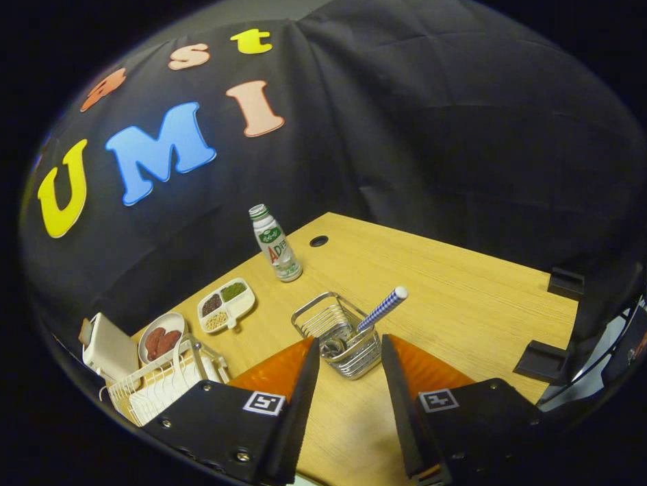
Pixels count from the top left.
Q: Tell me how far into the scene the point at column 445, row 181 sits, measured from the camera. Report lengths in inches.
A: 27.1 inches
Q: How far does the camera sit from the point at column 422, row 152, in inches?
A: 27.3 inches
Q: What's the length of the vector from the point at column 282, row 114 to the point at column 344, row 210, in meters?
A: 0.561 meters
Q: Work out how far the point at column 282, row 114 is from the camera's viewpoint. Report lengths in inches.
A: 29.9 inches
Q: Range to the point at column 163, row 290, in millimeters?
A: 607 millimeters
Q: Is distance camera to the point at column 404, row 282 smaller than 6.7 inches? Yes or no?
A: no
